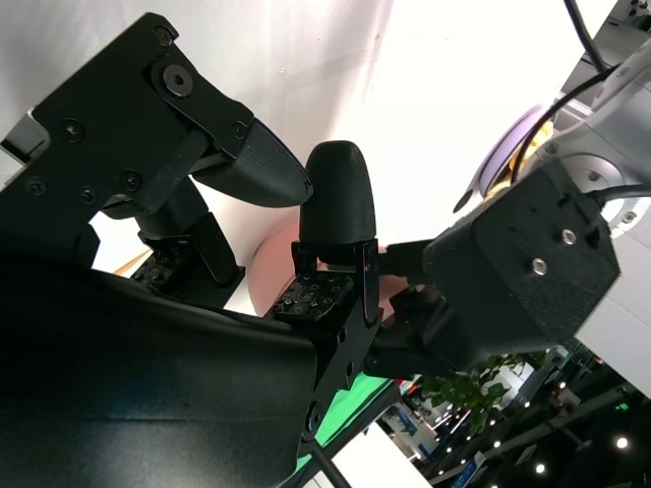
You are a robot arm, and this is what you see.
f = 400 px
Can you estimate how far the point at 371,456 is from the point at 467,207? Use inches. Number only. 56.3
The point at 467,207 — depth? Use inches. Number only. 33.8
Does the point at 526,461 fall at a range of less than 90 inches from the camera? No
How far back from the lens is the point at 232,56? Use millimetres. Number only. 226
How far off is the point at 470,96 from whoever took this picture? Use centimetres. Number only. 49.0
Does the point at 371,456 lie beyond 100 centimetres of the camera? Yes
